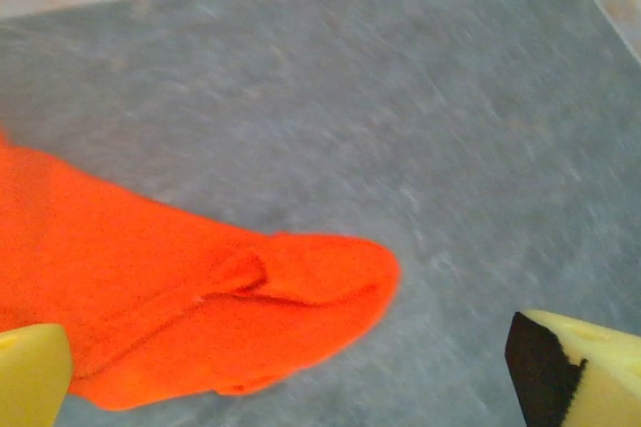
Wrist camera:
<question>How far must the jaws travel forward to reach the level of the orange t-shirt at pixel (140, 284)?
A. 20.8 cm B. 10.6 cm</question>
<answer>A. 20.8 cm</answer>
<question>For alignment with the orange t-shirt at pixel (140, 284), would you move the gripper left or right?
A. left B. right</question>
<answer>A. left</answer>
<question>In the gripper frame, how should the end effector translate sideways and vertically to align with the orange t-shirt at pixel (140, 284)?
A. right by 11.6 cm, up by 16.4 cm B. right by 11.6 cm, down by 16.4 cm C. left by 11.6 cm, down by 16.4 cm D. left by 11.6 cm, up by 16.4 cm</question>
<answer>C. left by 11.6 cm, down by 16.4 cm</answer>
